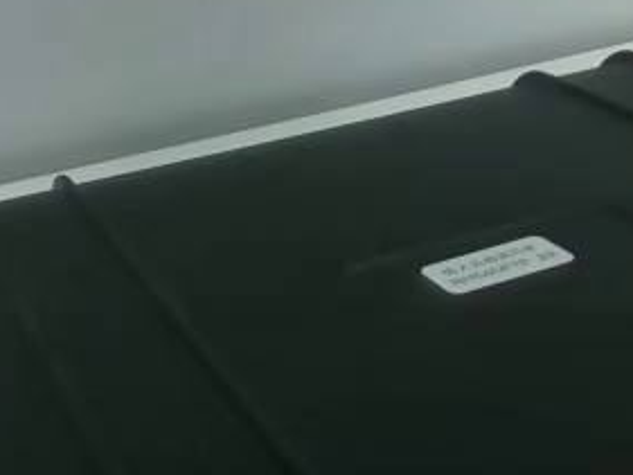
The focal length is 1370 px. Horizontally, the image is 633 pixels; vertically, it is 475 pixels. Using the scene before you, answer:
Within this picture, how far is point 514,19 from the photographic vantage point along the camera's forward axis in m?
0.550

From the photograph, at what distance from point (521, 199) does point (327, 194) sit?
4.6 centimetres

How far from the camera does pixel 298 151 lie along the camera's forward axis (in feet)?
1.226

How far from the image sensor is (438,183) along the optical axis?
0.352 metres

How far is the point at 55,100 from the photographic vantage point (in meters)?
0.460

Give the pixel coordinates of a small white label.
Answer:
[498,264]

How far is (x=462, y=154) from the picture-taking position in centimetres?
36.8

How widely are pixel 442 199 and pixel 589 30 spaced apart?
261 millimetres

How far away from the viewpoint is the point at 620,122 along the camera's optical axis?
38.7 cm

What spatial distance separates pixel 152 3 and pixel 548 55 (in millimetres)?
198

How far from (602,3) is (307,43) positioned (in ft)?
0.446

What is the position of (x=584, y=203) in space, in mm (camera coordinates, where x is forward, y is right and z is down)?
(339, 63, -8)

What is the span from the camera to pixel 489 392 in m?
0.255

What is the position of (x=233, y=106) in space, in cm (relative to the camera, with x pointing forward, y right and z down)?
(50.8, -3.0, -4.8)

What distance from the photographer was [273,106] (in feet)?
1.702
